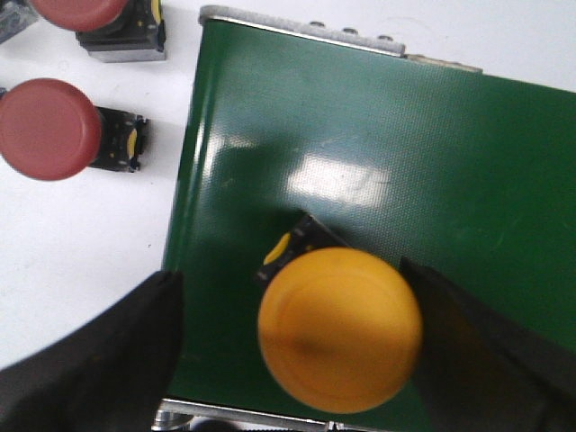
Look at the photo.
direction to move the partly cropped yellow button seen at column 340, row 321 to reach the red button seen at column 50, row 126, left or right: left
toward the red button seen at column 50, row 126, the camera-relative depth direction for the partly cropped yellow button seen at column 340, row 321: farther
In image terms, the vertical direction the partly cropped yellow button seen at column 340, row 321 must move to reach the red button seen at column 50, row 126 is up.
